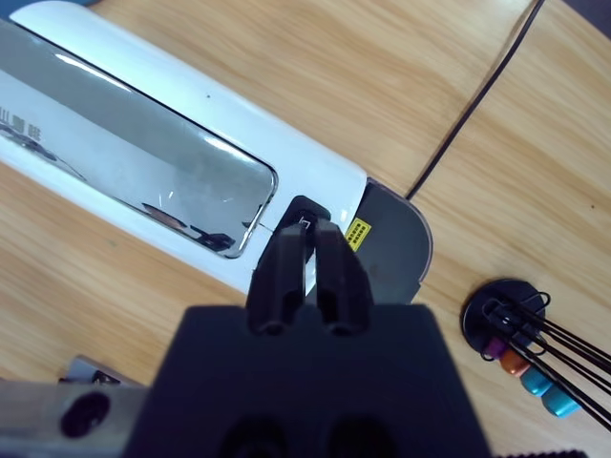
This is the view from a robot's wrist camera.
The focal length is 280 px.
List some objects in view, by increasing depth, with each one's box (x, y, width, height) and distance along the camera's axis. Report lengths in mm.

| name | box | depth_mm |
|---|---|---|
| white toaster | [0, 1, 369, 291] | 125 |
| black wire capsule holder | [482, 291, 129, 141] | 344 |

